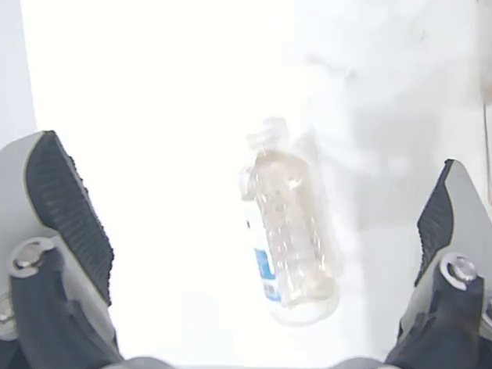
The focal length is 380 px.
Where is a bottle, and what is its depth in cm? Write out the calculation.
Position in the image: (278, 191)
Endpoints: (261, 128), (308, 323)
Span in pixels = √((308 - 261)² + (323 - 128)²) = 201 px
Real span ≈ 20.4 cm
Depth = focal length × real span / span in pixels = 380 × 20.4 / 201 = 38.6 cm
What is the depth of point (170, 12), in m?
0.368
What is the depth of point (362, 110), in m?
0.347
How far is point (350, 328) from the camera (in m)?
0.370
